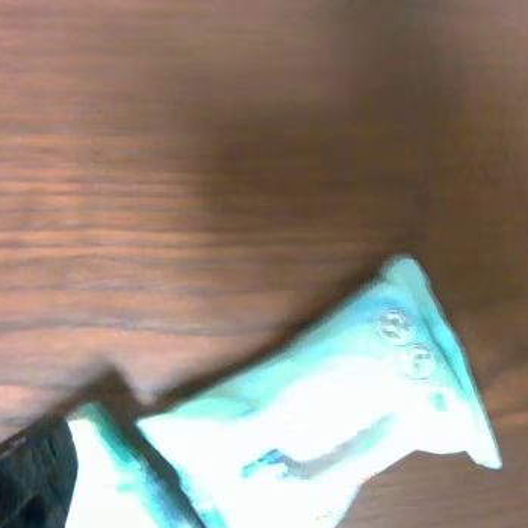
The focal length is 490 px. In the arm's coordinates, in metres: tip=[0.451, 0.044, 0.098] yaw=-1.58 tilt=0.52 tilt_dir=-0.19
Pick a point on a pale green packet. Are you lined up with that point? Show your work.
Pale green packet: at (360, 398)
Going straight down, the gripper lands at: (281, 389)
Gap right in the picture ≈ 0.027 m
Gap up in the picture ≈ -0.003 m
Picture right, in the arm's axes = (cos(yaw), sin(yaw)) = (cos(-1.58), sin(-1.58)) = (-0.009, -1.000)
Picture up, in the arm's axes = (-sin(yaw), cos(yaw)) = (1.000, -0.009)
Move = gap right × picture right + gap up × picture up = 0.027 × (-0.009, -1.000) + (-0.003) × (1.000, -0.009) = (-0.003, -0.027) m
New position = tip + move = (0.451, 0.044) + (-0.003, -0.027) = (0.448, 0.017) m
Distance to move = √((-0.003)² + (-0.027)²) = 0.027 m
Lined up (within 0.02 m)? 0.027 ≥ 0.02, so no
